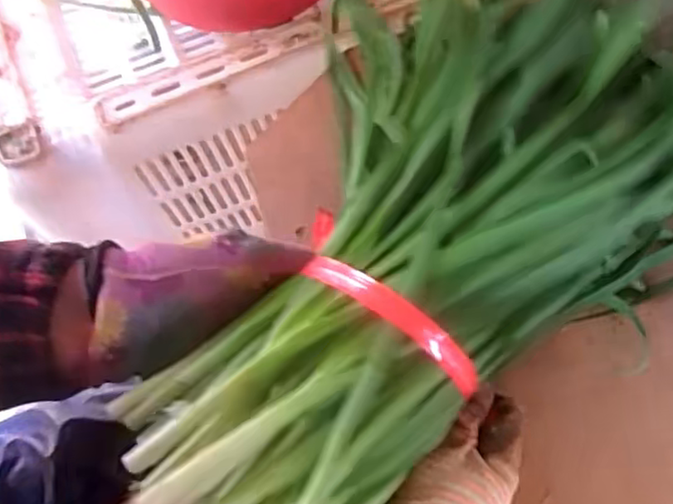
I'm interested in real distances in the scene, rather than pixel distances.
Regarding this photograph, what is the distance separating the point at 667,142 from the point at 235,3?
0.331m

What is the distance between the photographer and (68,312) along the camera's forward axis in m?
0.299

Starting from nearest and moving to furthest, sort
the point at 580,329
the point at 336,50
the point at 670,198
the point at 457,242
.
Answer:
1. the point at 457,242
2. the point at 670,198
3. the point at 580,329
4. the point at 336,50

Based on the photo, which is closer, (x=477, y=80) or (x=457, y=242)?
(x=457, y=242)

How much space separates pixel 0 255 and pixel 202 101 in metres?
0.255

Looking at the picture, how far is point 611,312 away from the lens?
38.9 centimetres

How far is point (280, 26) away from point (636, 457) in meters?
0.409

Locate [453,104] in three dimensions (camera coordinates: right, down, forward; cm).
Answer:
(6.2, -7.7, 34.7)

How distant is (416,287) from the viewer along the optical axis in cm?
27.7

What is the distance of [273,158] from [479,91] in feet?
0.594

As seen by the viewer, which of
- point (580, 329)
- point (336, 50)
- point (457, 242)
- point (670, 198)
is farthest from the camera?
point (336, 50)

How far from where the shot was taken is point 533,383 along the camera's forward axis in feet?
1.240

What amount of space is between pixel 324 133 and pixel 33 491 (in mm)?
289

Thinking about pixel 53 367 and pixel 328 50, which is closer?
pixel 53 367

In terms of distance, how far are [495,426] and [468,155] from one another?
0.446ft

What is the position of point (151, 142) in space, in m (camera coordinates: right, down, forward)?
(-0.138, -0.081, 0.523)

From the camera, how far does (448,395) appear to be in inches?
10.54

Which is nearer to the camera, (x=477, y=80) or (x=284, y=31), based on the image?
(x=477, y=80)

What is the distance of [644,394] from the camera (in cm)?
37.3

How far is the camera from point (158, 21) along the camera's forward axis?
55.4cm

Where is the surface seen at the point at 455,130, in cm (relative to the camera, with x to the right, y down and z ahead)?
(6.2, -6.1, 33.4)

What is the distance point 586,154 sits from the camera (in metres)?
0.317

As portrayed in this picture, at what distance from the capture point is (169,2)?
1.728 feet
